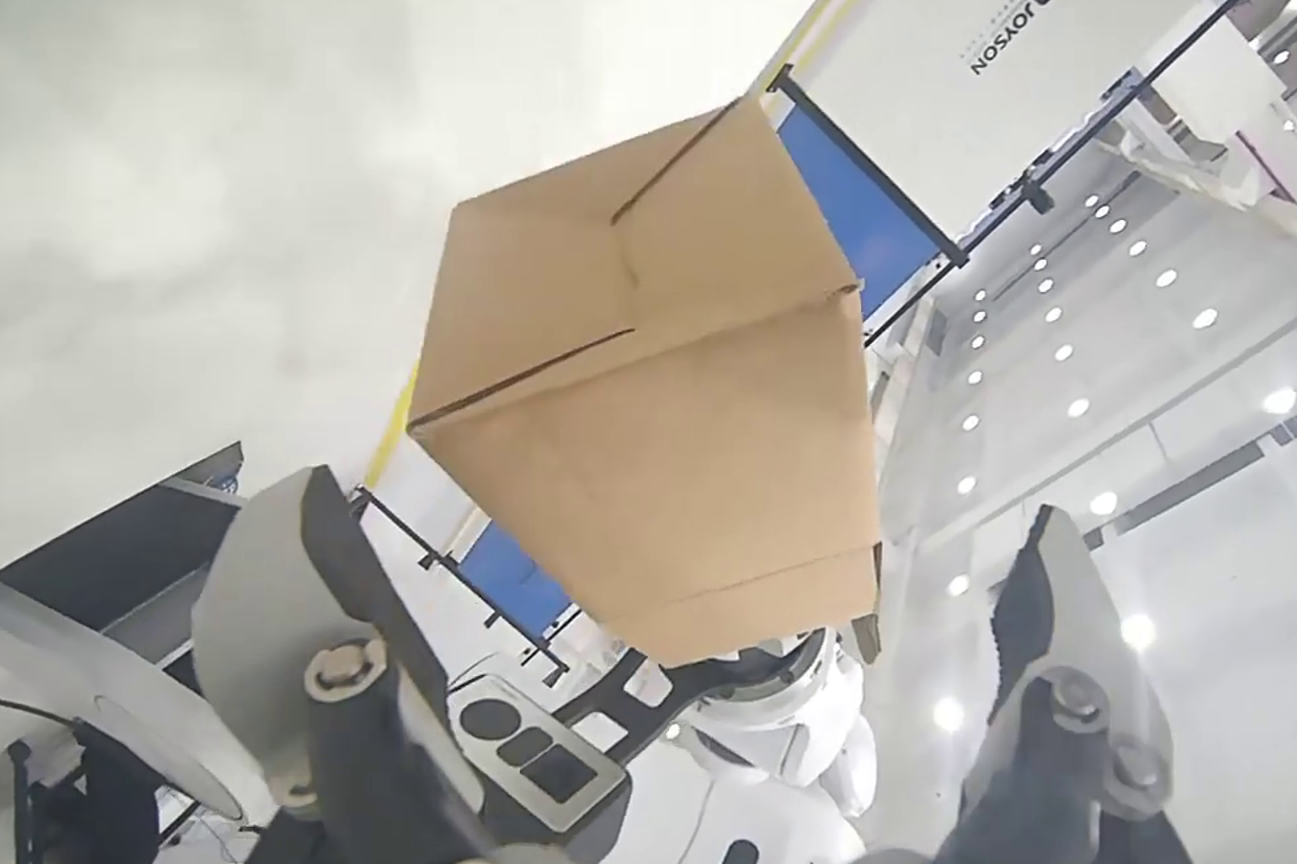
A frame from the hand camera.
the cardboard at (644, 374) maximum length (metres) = 0.13
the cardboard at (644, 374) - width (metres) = 0.07
